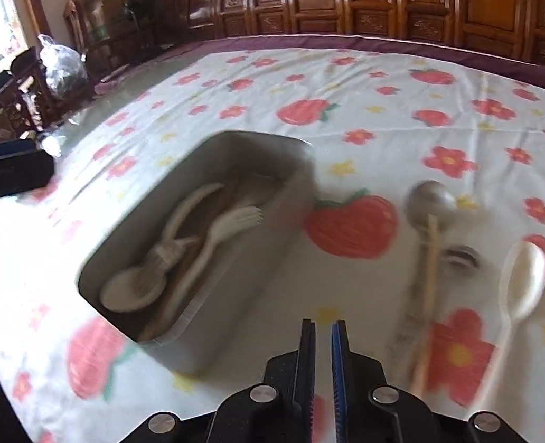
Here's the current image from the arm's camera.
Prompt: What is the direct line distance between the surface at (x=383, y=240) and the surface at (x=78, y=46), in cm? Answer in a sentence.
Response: Measured point to point, the surface at (x=383, y=240) and the surface at (x=78, y=46) are 207.7 cm apart.

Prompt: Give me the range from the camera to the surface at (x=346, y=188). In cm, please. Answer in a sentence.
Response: Along the camera's viewing axis, the surface at (x=346, y=188) is 30.4 cm out.

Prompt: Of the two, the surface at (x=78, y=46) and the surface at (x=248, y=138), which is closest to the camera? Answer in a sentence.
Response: When the surface at (x=78, y=46) and the surface at (x=248, y=138) are compared by distance to the camera, the closer is the surface at (x=248, y=138).

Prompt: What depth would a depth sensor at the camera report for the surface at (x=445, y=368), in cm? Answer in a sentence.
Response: From the look of it, the surface at (x=445, y=368) is 16.8 cm from the camera.

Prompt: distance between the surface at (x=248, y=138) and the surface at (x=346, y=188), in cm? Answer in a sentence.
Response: The distance of the surface at (x=248, y=138) from the surface at (x=346, y=188) is about 10.8 cm.

